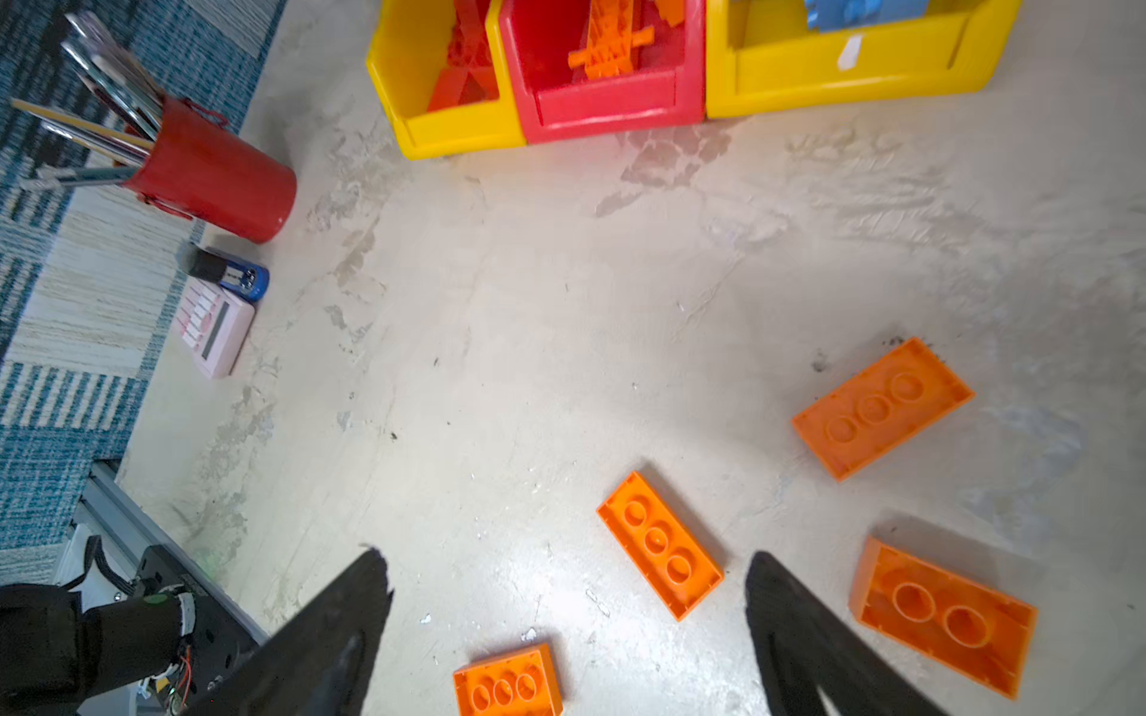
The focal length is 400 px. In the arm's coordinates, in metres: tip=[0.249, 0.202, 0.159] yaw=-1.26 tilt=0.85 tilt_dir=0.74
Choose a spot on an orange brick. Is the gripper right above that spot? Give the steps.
Orange brick: at (961, 622)
Going straight down, the gripper lands at: (677, 529)
Offset right in the picture: about 0.109 m
Offset up in the picture: about -0.027 m
Picture right, in the arm's axes = (cos(yaw), sin(yaw)) = (cos(-1.26), sin(-1.26)) = (0.306, -0.952)
Picture up, in the arm's axes = (-sin(yaw), cos(yaw)) = (0.952, 0.306)
Move = offset right * picture right + offset up * picture up = 0.109 * (0.306, -0.952) + (-0.027) * (0.952, 0.306) = (0.008, -0.112) m
Target = tip + move = (0.249, 0.202) + (0.008, -0.112) = (0.257, 0.090) m
Length of the move = sqrt(0.008^2 + (-0.112)^2) = 0.112 m
Lined up (within 0.02 m)? 0.112 >= 0.02, so no
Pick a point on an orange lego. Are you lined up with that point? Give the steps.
Orange lego: at (881, 409)
Going straight down, the gripper lands at: (677, 529)
Offset right in the picture: about 0.098 m
Offset up in the picture: about 0.054 m
Picture right, in the arm's axes = (cos(yaw), sin(yaw)) = (cos(-1.26), sin(-1.26)) = (0.306, -0.952)
Picture up, in the arm's axes = (-sin(yaw), cos(yaw)) = (0.952, 0.306)
Move = offset right * picture right + offset up * picture up = 0.098 * (0.306, -0.952) + 0.054 * (0.952, 0.306) = (0.081, -0.077) m
Target = tip + move = (0.249, 0.202) + (0.081, -0.077) = (0.330, 0.125) m
Length of the move = sqrt(0.081^2 + (-0.077)^2) = 0.112 m
Lined up (within 0.02 m)? 0.112 >= 0.02, so no
